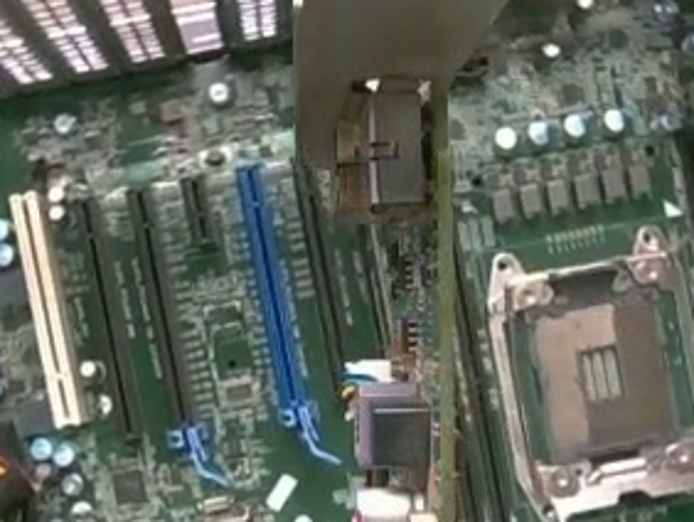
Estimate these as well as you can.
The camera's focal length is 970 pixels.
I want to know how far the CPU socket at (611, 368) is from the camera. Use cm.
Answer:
36.6
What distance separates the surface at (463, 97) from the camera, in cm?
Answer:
37.5
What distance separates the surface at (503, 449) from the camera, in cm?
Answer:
36.1
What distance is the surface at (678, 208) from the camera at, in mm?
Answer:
375
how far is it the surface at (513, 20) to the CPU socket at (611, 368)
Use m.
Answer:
0.135
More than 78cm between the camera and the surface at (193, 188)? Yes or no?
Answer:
No.
